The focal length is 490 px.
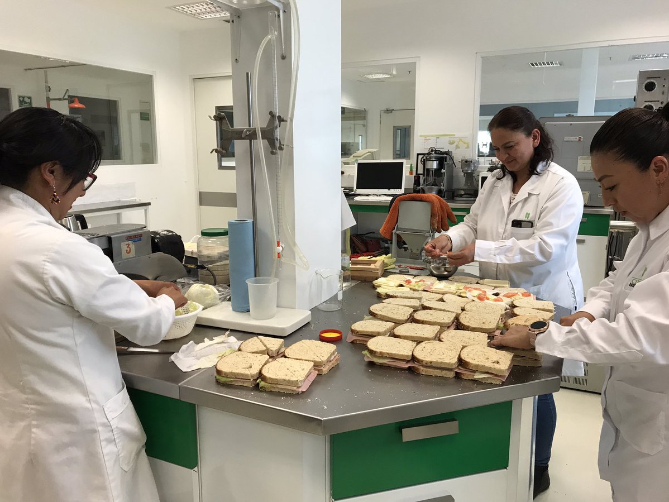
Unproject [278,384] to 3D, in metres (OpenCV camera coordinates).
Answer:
(-0.14, 0.33, 1.21)

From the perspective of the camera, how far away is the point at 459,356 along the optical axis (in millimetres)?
1331

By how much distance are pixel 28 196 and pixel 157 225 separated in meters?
4.81

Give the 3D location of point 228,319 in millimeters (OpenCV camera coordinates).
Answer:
(-351, 225, 1617)

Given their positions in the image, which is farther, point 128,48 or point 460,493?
point 128,48

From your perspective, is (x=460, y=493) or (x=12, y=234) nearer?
(x=12, y=234)

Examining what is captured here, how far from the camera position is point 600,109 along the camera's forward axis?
718 centimetres

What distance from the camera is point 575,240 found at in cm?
213

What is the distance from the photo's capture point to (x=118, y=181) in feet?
16.9

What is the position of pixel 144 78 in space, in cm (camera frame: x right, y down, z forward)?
(-215, -195, 552)

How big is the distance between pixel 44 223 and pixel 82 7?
4.61 m

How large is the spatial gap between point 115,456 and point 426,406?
2.45 ft

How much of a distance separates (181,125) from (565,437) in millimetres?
5286

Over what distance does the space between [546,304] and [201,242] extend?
4.68 ft

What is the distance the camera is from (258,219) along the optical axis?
68.4 inches

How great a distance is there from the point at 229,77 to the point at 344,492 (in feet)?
17.5

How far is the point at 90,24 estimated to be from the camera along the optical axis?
15.7ft

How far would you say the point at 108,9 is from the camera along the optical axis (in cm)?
491

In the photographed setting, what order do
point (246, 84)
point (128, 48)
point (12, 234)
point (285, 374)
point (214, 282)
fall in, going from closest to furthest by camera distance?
point (12, 234) < point (285, 374) < point (246, 84) < point (214, 282) < point (128, 48)

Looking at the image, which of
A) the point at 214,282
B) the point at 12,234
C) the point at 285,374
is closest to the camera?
the point at 12,234

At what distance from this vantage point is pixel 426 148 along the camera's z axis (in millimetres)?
5042

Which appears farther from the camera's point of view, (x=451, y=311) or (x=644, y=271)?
(x=451, y=311)

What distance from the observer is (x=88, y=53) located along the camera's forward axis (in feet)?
15.8
